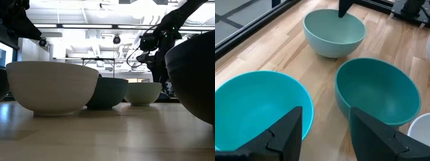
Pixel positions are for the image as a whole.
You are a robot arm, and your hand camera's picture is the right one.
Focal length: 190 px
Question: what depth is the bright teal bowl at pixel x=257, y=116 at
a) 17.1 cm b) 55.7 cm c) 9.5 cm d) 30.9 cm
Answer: d) 30.9 cm

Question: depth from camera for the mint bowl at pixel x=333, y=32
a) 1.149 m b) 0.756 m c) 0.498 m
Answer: c) 0.498 m

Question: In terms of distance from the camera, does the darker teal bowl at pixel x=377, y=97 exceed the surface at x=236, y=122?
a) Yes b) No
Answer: a) Yes

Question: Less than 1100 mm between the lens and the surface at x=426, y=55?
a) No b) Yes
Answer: b) Yes

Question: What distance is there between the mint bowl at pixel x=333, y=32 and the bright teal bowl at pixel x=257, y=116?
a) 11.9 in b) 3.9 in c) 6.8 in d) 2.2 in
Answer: a) 11.9 in

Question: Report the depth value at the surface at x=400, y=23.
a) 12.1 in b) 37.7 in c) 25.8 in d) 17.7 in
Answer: c) 25.8 in

